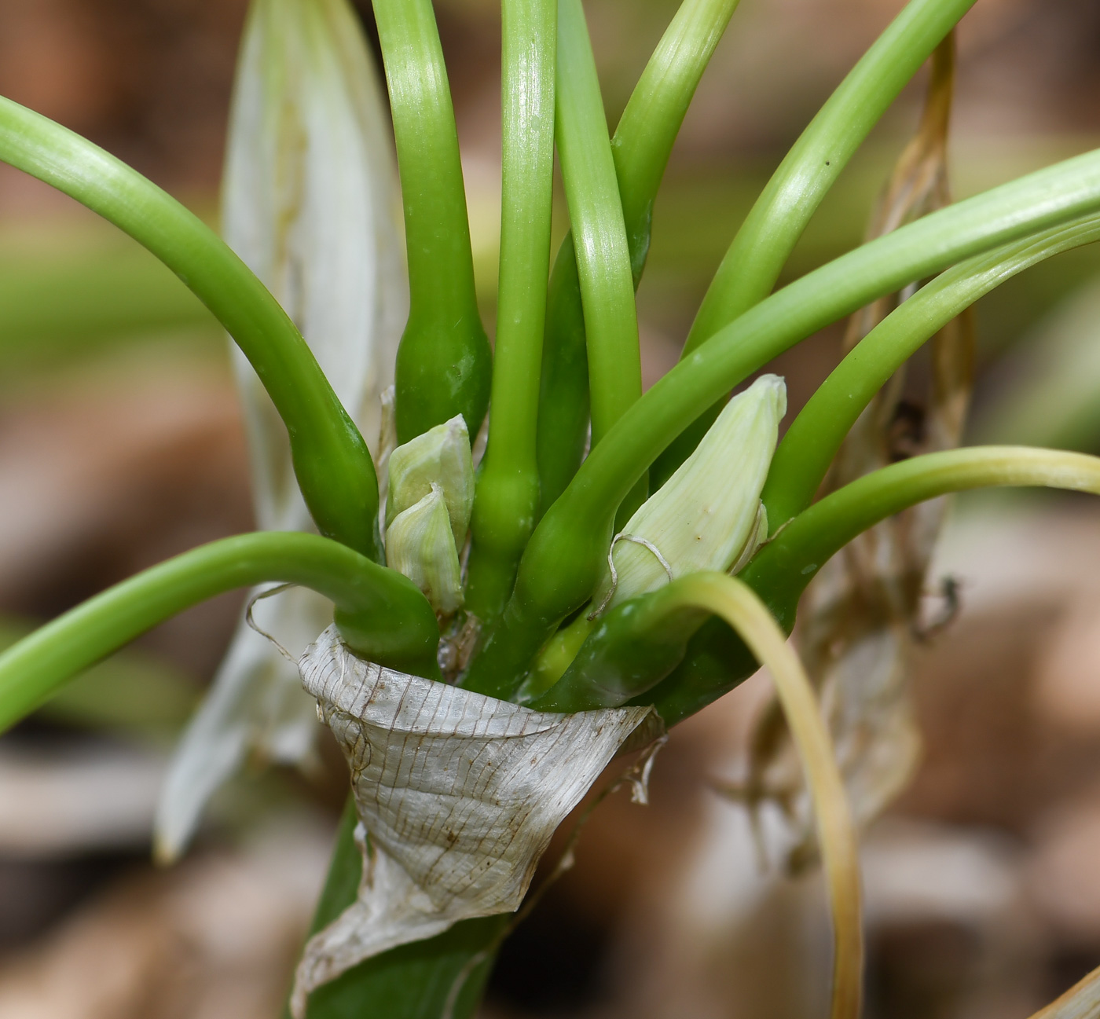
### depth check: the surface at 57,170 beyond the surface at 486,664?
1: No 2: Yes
1

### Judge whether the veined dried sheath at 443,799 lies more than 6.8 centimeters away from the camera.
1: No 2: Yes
2

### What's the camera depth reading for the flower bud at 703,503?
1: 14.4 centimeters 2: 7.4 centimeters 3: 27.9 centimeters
1

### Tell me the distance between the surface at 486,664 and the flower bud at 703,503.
2.9 centimeters

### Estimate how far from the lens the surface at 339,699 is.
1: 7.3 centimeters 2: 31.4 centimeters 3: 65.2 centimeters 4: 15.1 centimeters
4

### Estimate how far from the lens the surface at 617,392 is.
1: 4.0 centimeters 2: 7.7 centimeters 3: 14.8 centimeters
3

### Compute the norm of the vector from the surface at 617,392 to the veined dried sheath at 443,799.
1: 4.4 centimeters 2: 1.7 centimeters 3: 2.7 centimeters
1

